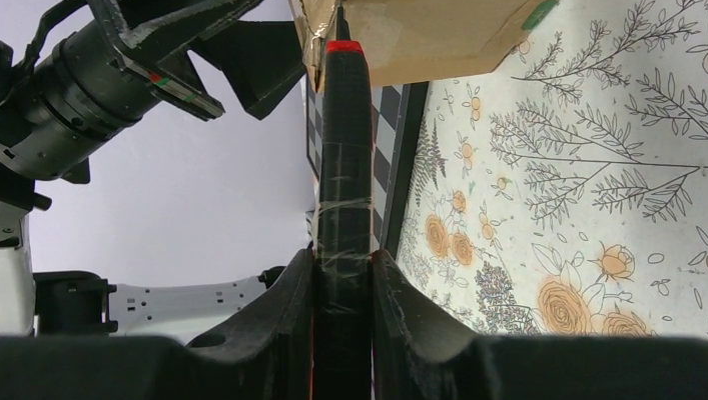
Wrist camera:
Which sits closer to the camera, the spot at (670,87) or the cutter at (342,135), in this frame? The cutter at (342,135).
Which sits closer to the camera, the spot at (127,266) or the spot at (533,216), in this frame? The spot at (533,216).
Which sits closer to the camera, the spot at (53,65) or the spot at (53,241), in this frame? The spot at (53,65).
